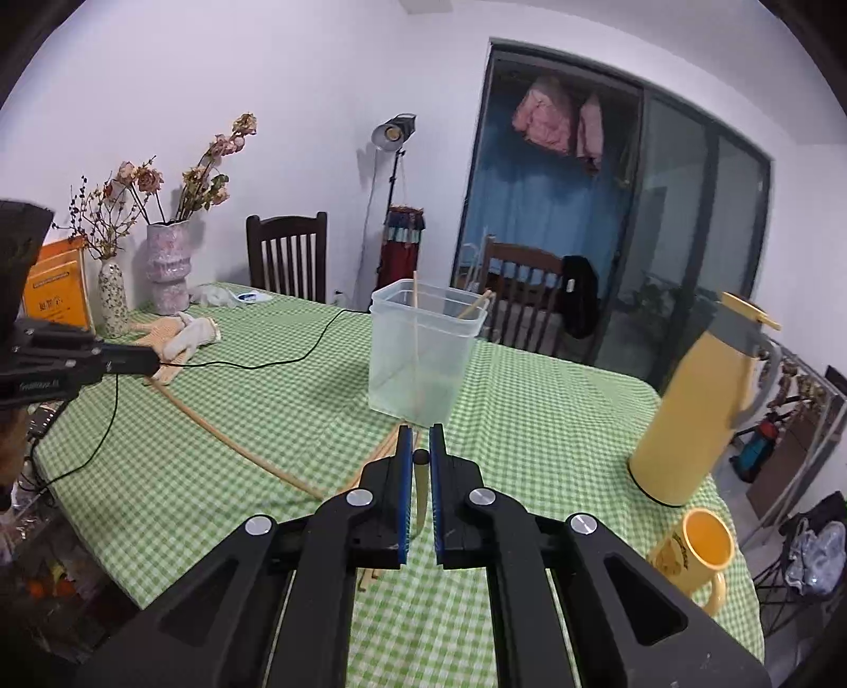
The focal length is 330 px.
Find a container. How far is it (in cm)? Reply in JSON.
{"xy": [422, 347], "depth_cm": 41.7}
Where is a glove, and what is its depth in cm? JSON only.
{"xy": [201, 331], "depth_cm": 53.4}
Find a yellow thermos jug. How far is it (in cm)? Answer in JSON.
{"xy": [698, 416], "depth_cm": 31.0}
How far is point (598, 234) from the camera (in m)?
2.637
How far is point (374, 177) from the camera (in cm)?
170.2
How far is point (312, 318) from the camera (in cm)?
75.6
